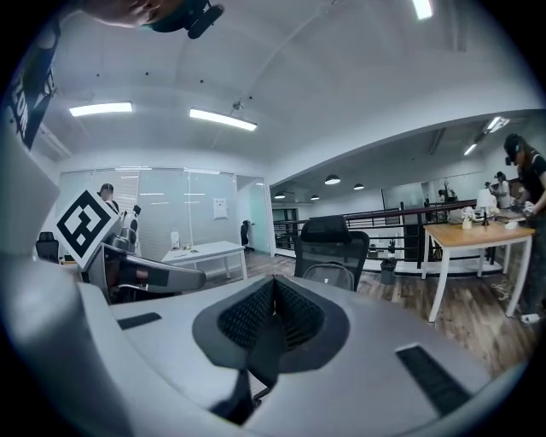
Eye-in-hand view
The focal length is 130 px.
| the surface at x=253, y=226 vs the backpack at pixel x=328, y=276 closest | The backpack at pixel x=328, y=276 |
| the surface at x=235, y=127 camera distance | 9.0 feet |
| depth at the surface at x=329, y=151 | 7.8 feet |
